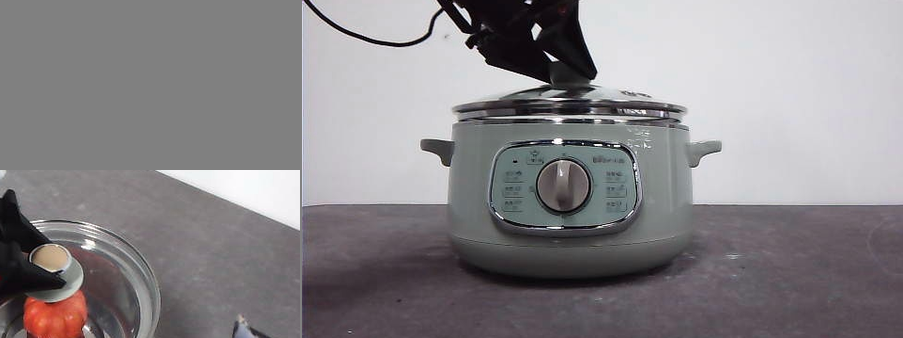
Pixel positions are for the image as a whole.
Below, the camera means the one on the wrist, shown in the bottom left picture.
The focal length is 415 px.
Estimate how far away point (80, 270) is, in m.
0.464
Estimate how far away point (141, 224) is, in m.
0.772
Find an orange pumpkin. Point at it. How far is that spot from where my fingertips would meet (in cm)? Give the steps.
Where the fingertips would meet: at (88, 332), depth ≈ 13.4 cm
Orange pumpkin: at (55, 318), depth ≈ 49.3 cm
Ahead = object depth − fingertip depth = 49.3 − 13.4 = 35.9 cm
Right of the fingertips ≈ -3.9 cm
Down from the fingertips ≈ 5.4 cm
Distance = √(ahead² + right² + down²) = √(35.9² + (-3.9)² + 5.4²) = 36.5 cm
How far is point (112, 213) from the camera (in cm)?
79.3
